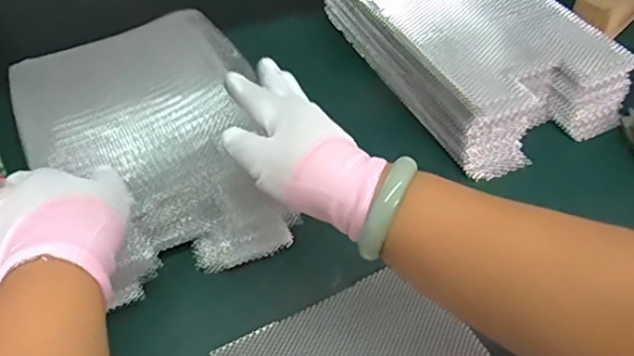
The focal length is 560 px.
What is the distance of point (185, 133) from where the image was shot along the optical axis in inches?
18.71

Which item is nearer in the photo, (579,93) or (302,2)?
(579,93)

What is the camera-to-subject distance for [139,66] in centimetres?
57.5

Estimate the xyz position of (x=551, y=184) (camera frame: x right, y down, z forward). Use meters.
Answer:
(0.242, 0.007, 0.580)

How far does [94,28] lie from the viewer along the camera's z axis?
0.951 meters

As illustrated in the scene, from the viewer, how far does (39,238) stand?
30.3 cm

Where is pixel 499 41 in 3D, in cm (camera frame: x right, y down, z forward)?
(19.1, -14.3, 58.9)

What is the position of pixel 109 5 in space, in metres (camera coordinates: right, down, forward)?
(-0.370, -0.308, 0.985)

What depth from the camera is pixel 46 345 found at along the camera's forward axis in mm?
278

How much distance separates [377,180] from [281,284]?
0.582 feet

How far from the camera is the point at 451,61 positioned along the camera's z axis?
559mm

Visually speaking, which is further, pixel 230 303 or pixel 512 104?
pixel 512 104

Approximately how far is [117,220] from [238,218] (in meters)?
0.146

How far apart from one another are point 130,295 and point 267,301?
116 mm

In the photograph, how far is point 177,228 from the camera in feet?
1.627

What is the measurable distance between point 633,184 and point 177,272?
0.454 meters

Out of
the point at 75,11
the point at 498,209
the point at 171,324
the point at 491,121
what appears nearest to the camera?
the point at 498,209

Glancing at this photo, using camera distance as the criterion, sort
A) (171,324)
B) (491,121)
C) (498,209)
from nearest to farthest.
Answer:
(498,209), (171,324), (491,121)

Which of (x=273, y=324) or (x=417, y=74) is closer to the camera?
(x=273, y=324)

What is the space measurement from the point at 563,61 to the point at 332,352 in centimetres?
38.3

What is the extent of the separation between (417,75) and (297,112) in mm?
242

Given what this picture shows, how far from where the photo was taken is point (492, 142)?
55.1 centimetres

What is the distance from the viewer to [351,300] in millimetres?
479
